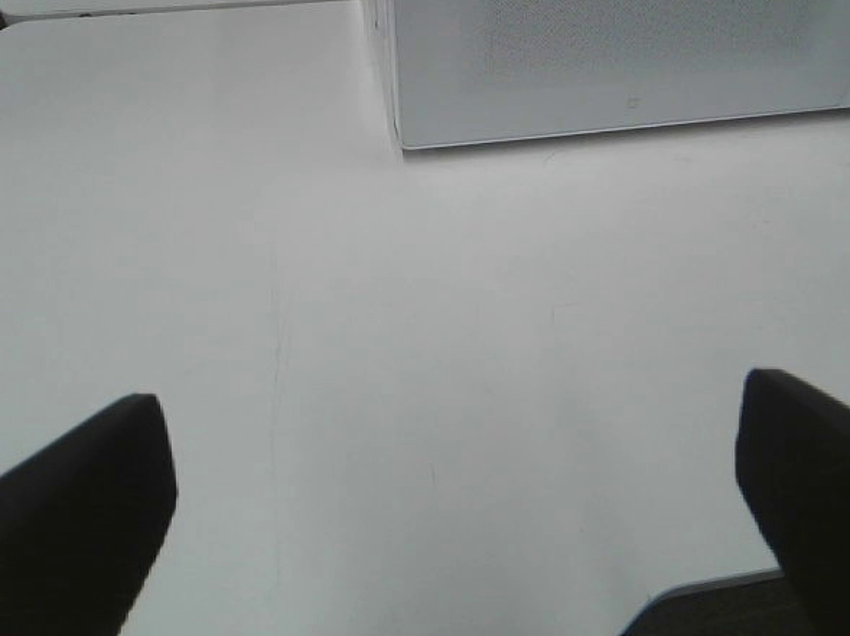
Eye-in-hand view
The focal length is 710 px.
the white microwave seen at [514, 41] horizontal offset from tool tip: 0.042 metres to the right
